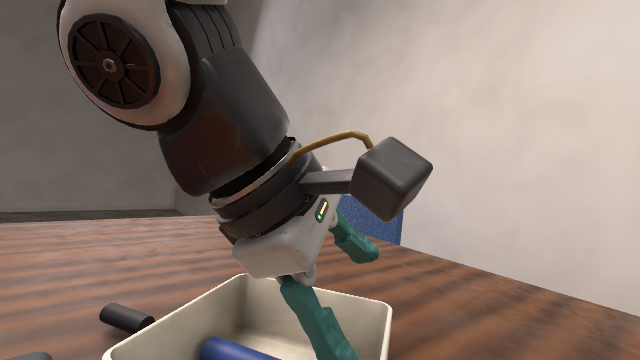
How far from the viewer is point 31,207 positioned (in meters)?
3.97

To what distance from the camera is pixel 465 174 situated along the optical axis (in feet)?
5.03

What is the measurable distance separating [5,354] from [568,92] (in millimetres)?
1688

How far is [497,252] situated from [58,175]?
5.21m

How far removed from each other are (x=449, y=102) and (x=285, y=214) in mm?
1679

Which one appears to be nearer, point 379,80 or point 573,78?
point 573,78

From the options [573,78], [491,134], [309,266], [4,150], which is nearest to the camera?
[309,266]

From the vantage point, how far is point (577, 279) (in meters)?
1.19

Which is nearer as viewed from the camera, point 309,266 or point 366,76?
point 309,266

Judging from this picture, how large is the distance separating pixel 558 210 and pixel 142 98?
1556 mm

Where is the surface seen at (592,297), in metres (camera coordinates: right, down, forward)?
(1.055, 0.455, 1.157)

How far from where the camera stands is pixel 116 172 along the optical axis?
455.5 cm

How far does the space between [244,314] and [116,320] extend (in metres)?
0.10

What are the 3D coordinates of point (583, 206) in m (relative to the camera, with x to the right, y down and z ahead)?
(1.047, 0.105, 1.187)

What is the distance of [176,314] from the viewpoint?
7.30 inches

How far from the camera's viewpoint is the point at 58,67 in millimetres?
4017

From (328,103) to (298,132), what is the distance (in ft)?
1.36

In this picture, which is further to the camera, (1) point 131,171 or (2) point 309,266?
(1) point 131,171

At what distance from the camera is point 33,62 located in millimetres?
3856

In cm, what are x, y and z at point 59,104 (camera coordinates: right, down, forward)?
(-353.5, -102.5, 405.7)

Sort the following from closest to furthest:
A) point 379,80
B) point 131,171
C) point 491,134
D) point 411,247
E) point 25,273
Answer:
point 25,273 → point 491,134 → point 411,247 → point 379,80 → point 131,171

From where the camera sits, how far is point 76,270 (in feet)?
1.20

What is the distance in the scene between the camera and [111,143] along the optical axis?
4.48m
